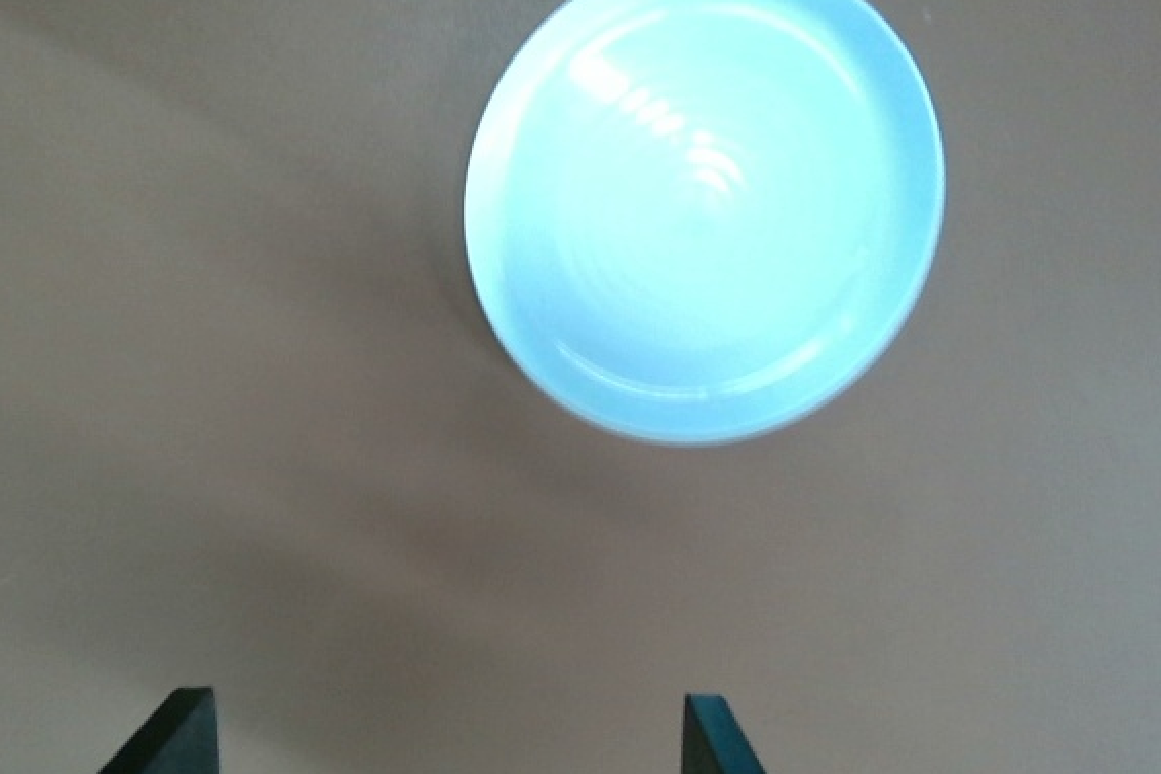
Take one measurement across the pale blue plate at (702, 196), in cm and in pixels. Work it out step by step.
Real span ≈ 18.1 cm
Edge pixels: (466, 196), (942, 196)
Apparent span = 942 - 466 = 476 px
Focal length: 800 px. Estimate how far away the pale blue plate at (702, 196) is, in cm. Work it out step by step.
Distance from the camera = focal length * real span / apparent span = 800 * 18.1 / 476 = 30.4 cm
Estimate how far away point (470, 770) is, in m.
0.40
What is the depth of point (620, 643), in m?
0.37
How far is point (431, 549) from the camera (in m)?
0.36
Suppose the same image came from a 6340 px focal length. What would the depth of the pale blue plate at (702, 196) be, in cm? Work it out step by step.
Distance from the camera = focal length * real span / apparent span = 6340 * 18.1 / 476 = 241.1 cm
